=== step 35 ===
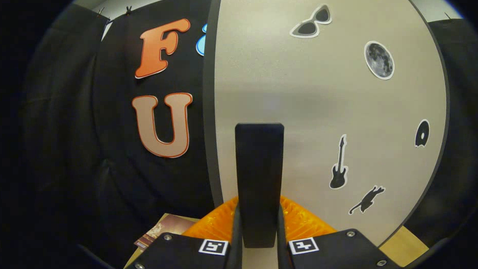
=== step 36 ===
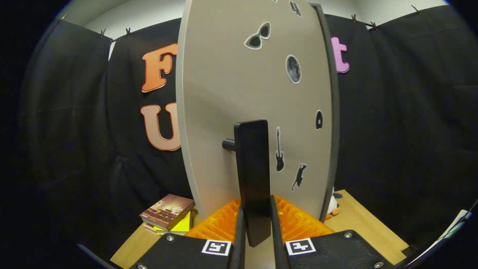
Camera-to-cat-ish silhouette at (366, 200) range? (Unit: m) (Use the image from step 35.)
0.142

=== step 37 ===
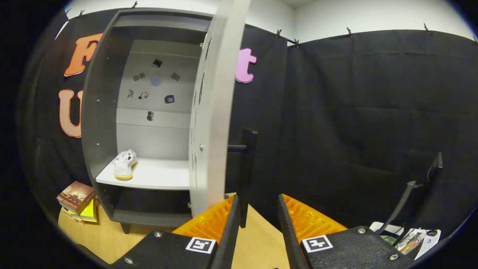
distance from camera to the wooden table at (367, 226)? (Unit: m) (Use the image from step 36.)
0.475

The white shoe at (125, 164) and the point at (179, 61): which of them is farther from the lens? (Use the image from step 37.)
point at (179, 61)

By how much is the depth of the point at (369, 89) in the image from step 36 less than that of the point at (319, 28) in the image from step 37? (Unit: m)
0.432

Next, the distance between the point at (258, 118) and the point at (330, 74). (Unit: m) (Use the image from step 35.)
0.077

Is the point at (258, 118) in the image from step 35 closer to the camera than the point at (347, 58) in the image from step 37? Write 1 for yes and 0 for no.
1

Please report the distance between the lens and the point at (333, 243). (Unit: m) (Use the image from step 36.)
0.056

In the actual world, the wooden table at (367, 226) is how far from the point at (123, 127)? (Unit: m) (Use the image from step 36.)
1.467

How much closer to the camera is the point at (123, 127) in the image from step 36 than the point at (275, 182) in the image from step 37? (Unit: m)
0.413

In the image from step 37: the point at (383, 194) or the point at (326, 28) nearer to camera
point at (383, 194)

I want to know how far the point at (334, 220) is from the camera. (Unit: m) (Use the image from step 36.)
0.598

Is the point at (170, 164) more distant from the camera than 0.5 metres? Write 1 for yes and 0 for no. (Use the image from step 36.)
1

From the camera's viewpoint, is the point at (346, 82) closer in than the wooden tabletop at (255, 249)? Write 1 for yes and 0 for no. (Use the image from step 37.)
0

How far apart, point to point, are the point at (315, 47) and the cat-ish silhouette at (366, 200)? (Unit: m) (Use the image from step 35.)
0.202

